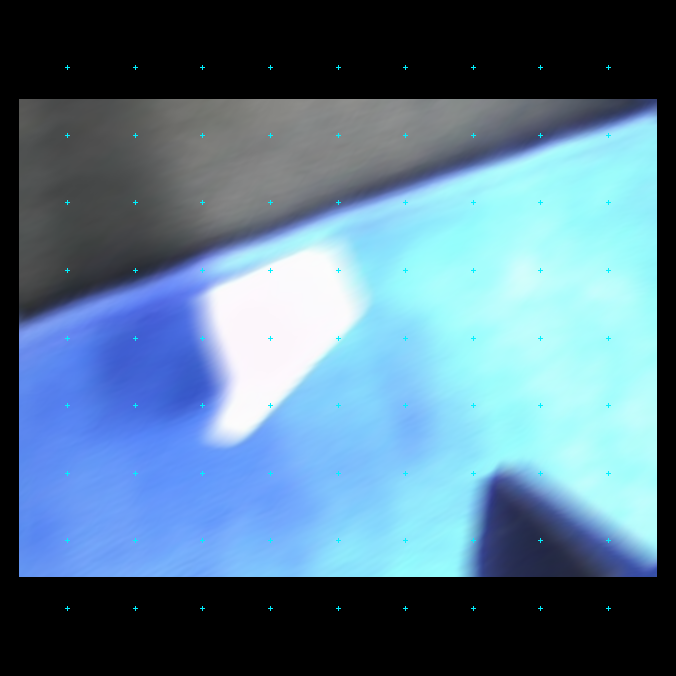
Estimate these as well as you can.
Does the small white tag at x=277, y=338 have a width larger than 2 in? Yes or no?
no
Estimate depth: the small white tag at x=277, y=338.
About 5.3 in.
